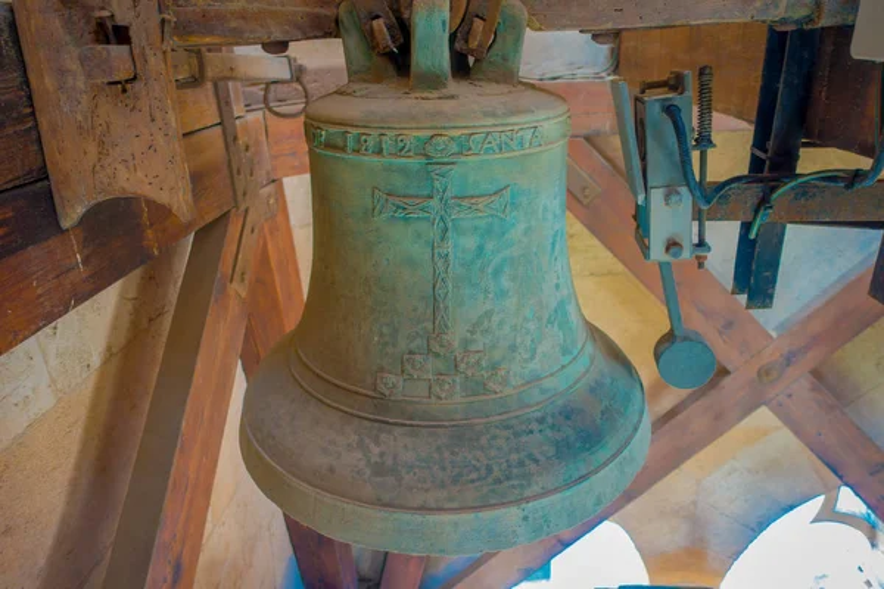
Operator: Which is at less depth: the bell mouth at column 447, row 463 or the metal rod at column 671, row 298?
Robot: The bell mouth.
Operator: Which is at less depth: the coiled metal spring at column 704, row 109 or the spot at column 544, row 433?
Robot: The spot at column 544, row 433.
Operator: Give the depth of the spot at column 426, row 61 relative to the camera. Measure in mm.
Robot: Approximately 1290 mm.
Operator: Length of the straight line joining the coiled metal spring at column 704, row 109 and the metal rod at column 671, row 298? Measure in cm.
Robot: Approximately 35.1 cm.
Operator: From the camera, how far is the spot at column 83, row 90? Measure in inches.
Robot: Approximately 52.0 in.
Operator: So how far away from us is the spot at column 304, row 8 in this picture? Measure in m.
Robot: Approximately 1.405 m.
